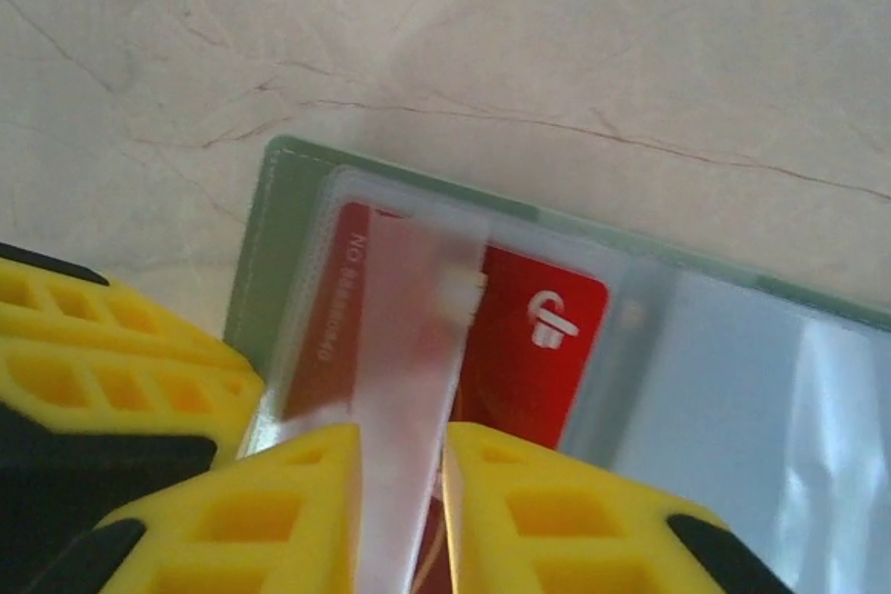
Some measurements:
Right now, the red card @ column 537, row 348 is 1.4 inches from the gripper tips.
